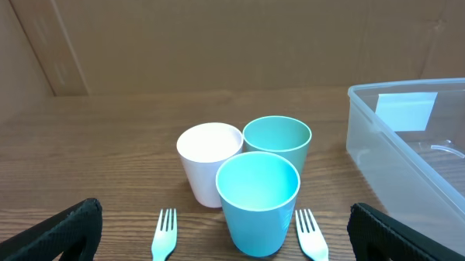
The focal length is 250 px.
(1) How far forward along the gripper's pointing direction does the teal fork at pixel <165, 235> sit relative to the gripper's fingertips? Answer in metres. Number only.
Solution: 0.121
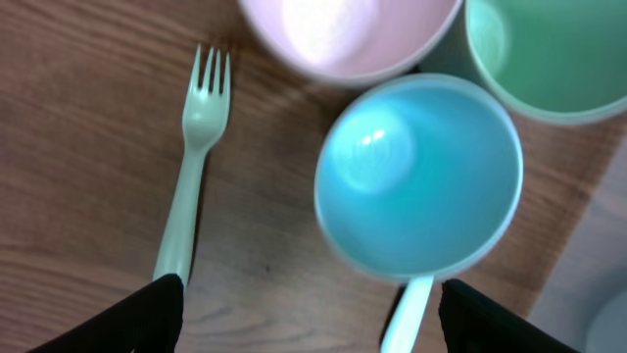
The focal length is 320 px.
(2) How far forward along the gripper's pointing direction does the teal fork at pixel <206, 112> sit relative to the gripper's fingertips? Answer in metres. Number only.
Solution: 0.109
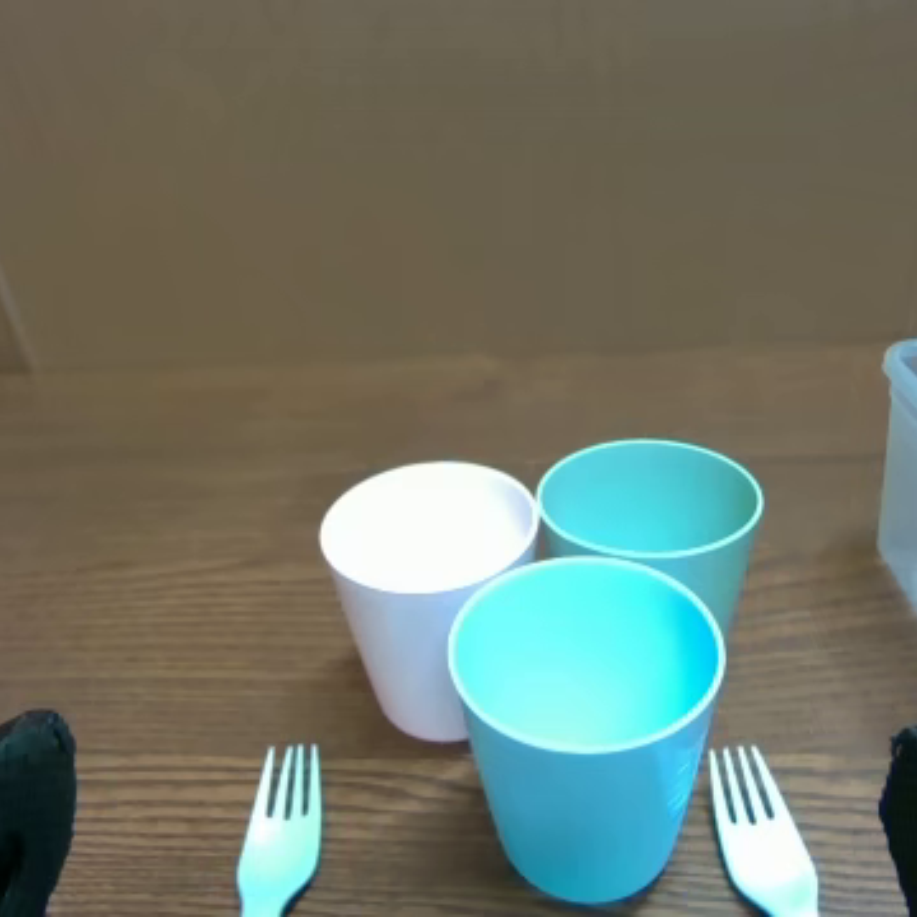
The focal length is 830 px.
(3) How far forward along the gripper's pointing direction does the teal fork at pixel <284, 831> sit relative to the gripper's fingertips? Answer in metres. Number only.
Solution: 0.121
